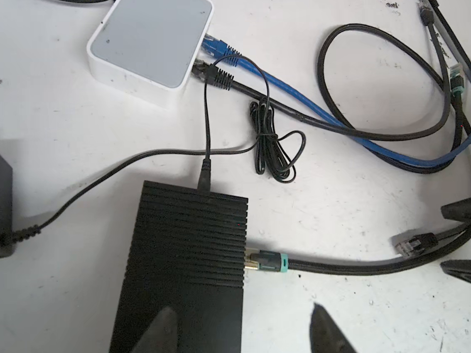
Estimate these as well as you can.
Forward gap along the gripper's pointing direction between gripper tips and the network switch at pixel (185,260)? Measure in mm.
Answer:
55 mm
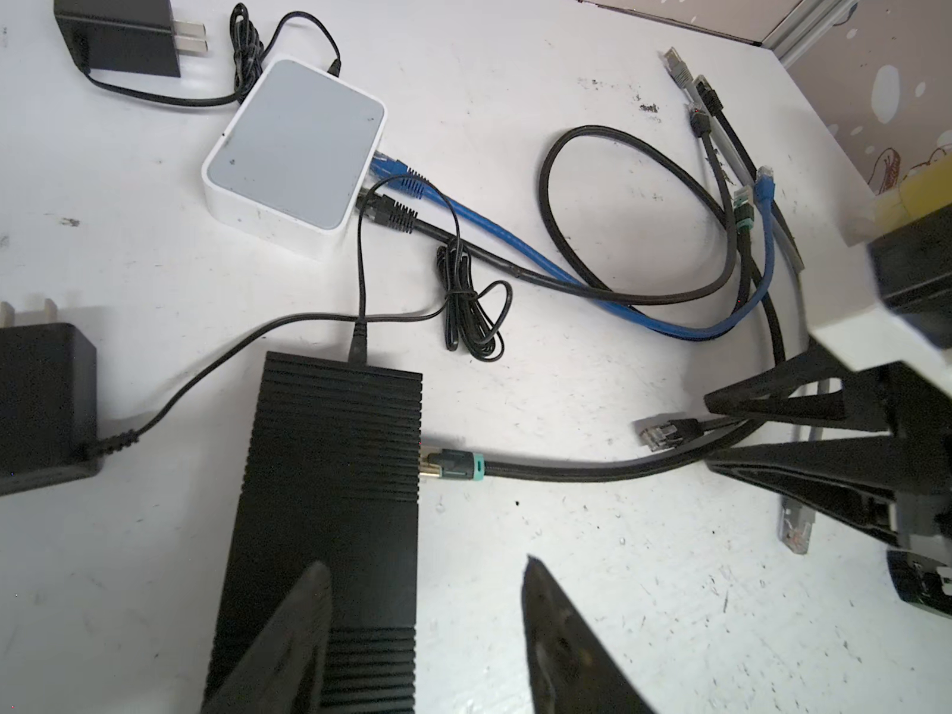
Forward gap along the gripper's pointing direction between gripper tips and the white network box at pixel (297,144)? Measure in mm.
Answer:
170 mm
